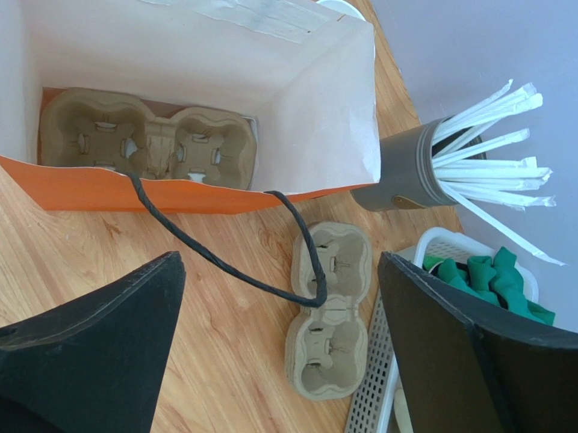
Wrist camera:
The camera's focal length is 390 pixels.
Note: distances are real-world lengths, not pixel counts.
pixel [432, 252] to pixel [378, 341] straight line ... 14.7 centimetres.
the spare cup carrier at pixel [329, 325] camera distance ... 50.5 centimetres.
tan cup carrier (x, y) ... [147, 142]
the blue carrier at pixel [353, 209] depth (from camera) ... Blue carrier not visible.
